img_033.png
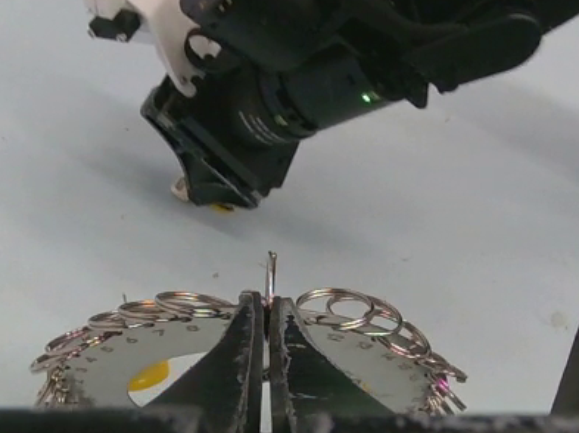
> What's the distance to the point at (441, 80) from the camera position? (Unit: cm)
It's roughly 27.5 cm from the lens.
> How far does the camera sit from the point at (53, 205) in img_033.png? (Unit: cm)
Depth: 44.4 cm.
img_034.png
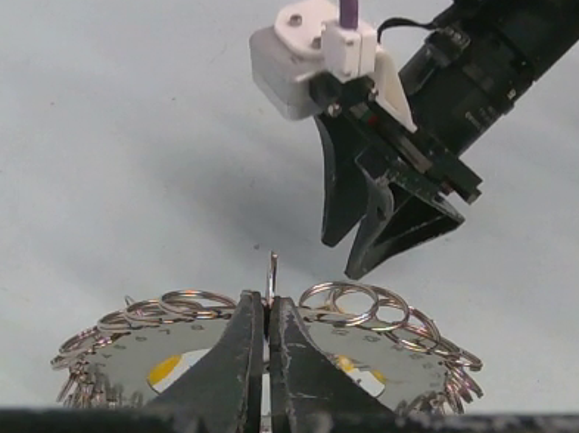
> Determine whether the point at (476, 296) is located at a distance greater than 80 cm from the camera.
no
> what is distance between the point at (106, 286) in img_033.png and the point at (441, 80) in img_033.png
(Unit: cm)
They're about 26.9 cm apart.
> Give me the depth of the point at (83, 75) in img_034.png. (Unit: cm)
50.4 cm, roughly.
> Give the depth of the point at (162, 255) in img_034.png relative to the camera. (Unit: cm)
I'd estimate 41.7 cm.
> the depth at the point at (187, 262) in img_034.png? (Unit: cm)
Around 41.6 cm.
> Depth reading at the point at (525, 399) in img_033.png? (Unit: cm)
That's 39.8 cm.
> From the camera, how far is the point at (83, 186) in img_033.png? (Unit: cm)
It's roughly 45.8 cm from the lens.
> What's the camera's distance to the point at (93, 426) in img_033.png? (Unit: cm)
3.4 cm or so.
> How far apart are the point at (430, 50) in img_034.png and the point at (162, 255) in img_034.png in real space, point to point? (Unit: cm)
23.1 cm or so.
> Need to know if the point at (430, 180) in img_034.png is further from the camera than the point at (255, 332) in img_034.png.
yes
